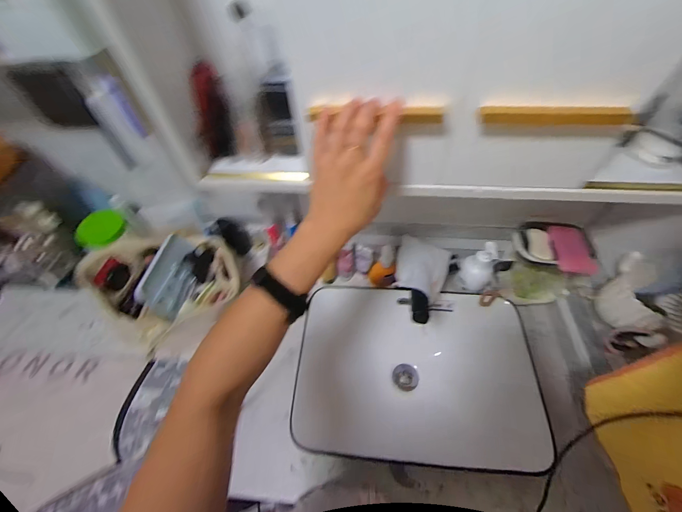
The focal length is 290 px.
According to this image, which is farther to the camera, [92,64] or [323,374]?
[323,374]

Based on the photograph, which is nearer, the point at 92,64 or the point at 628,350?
the point at 92,64

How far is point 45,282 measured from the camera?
572mm

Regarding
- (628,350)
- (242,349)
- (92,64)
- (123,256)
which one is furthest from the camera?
(123,256)

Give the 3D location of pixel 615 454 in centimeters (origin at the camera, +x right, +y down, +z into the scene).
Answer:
(38.7, 28.1, 41.1)

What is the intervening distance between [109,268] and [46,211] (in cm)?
15.4

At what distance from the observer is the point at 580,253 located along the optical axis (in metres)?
0.50

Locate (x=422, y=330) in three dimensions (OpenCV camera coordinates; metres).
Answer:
(0.184, 0.169, 0.659)

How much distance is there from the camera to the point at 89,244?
1.820 ft

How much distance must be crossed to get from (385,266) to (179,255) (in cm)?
43.2

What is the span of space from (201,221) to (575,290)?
780 mm

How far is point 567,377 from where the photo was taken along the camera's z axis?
57.9cm

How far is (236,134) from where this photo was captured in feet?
1.23

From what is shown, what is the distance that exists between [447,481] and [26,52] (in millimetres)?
786

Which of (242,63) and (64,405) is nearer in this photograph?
(242,63)

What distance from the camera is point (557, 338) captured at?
622 millimetres

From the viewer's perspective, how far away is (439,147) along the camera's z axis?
1.115 feet

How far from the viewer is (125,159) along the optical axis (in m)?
0.43

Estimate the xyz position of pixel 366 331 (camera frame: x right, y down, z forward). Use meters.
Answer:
(0.056, 0.167, 0.641)

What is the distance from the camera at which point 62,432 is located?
491 mm

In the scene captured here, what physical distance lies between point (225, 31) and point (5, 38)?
8.00 inches

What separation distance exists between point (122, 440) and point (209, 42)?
579mm

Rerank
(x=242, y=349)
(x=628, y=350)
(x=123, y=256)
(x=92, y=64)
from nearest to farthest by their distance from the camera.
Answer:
1. (x=242, y=349)
2. (x=92, y=64)
3. (x=628, y=350)
4. (x=123, y=256)
